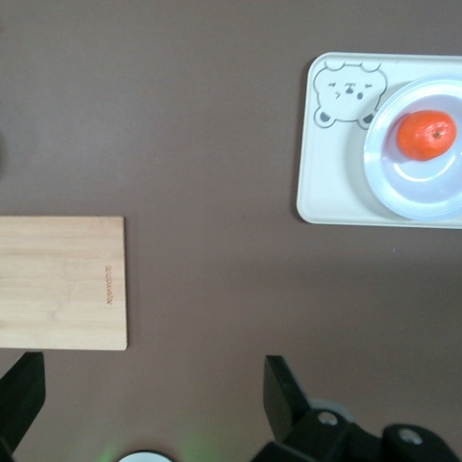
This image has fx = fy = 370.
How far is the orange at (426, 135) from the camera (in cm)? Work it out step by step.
Actual size: about 7.4 cm
Opposite edges: (420, 110), (432, 158)
Size in the image = sqrt((432 - 420)^2 + (158 - 110)^2) = 49 px
Distance = focal length * actual size / size in the image = 370 * 7.4 / 49 = 55.9 cm
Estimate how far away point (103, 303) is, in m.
0.648
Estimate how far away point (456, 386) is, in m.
0.671
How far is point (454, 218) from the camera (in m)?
0.619
